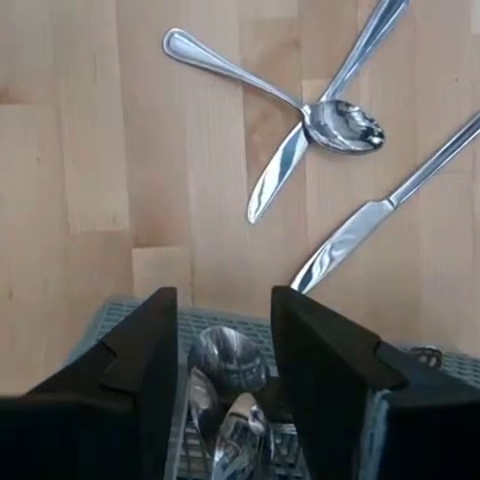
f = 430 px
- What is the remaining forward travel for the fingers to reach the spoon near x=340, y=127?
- 230 millimeters
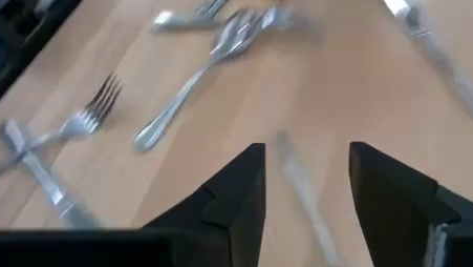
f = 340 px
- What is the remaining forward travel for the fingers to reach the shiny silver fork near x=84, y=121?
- 195 millimeters
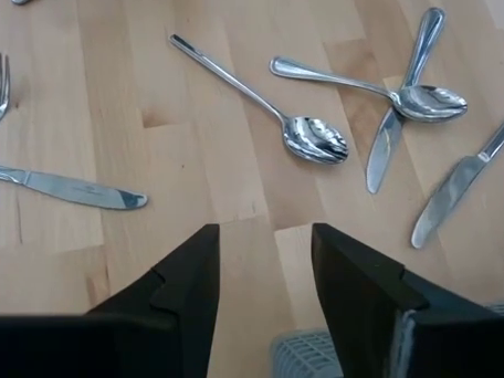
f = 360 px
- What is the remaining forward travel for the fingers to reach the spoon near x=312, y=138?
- 204 millimeters
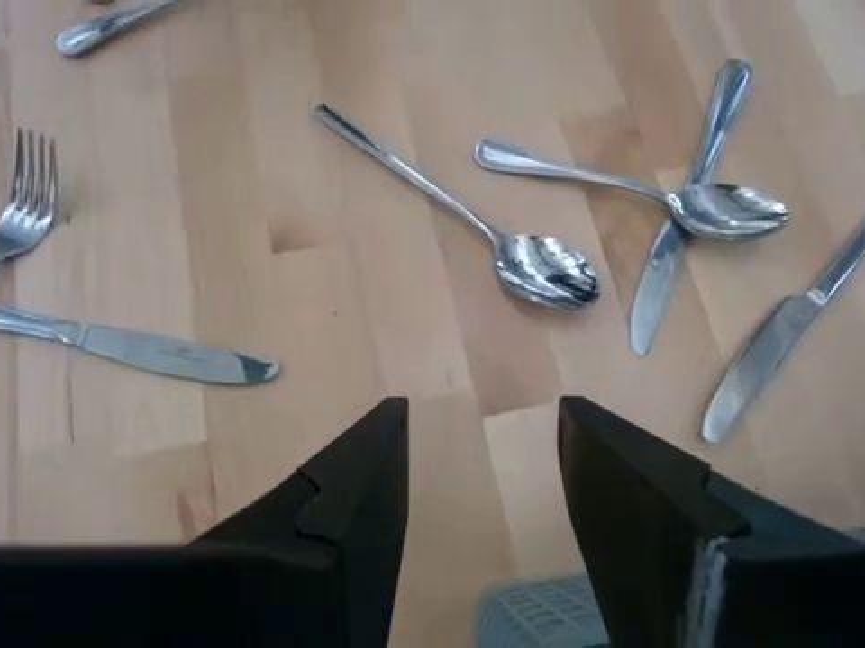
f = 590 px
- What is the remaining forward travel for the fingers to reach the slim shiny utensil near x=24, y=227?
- 227 millimeters
